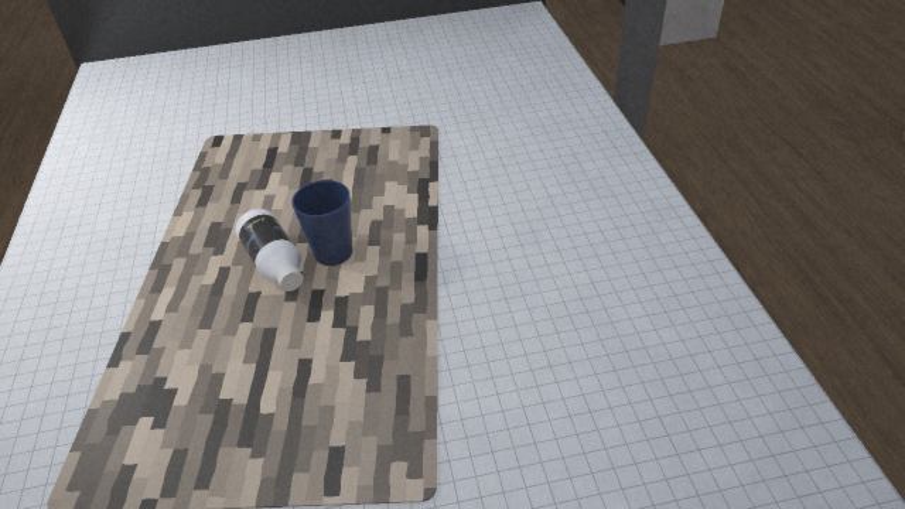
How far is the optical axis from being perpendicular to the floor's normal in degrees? 43
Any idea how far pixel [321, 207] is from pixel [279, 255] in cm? 10
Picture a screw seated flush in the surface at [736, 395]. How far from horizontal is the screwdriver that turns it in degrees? 90
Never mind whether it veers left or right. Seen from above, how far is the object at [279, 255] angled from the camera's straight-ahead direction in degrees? 29
